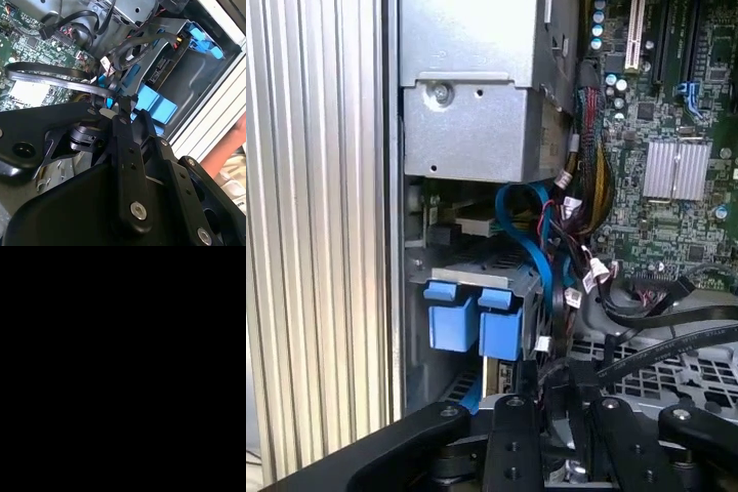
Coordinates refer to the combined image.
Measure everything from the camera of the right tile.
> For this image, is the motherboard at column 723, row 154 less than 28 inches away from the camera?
yes
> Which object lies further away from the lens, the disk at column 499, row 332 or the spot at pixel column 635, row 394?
Out of the disk at column 499, row 332 and the spot at pixel column 635, row 394, the one further from the camera is the spot at pixel column 635, row 394.
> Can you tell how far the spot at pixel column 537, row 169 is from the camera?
The spot at pixel column 537, row 169 lies at roughly 224 millimeters from the camera.
